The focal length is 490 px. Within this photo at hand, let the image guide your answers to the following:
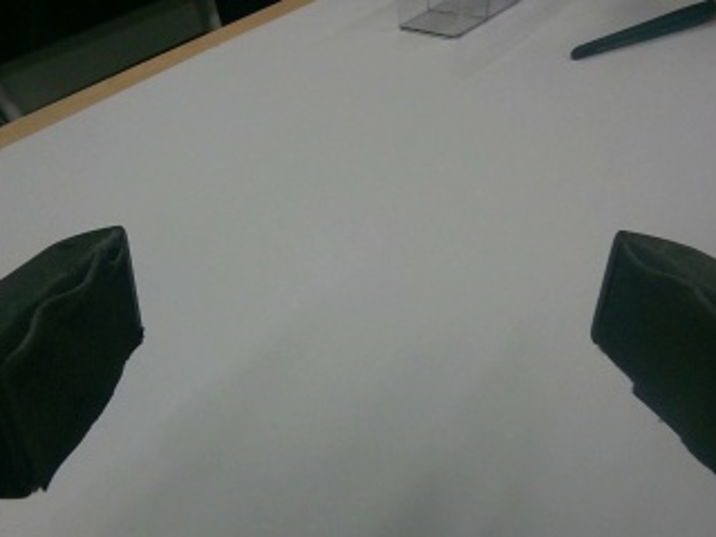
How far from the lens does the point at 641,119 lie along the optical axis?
0.883 ft

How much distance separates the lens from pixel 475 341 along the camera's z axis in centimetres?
17.6

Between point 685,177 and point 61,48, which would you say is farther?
point 61,48

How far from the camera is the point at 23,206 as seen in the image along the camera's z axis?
10.86 inches

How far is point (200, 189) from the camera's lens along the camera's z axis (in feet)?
0.88

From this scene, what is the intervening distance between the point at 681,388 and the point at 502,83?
0.928ft

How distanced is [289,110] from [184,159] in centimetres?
7.9

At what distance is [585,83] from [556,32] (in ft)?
0.29

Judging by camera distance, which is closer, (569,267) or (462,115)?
(569,267)

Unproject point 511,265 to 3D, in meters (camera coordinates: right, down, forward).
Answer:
(0.062, -0.001, 0.202)

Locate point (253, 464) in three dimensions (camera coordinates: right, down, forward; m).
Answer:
(-0.033, 0.062, 0.151)

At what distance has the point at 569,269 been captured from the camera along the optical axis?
19.6 centimetres

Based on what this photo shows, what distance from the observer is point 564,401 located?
156mm

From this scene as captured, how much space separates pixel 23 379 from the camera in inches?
2.36

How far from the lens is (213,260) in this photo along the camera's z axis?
22.3 cm

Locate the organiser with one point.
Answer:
(453, 16)

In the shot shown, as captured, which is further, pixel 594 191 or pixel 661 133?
pixel 661 133

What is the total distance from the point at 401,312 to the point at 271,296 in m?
0.06
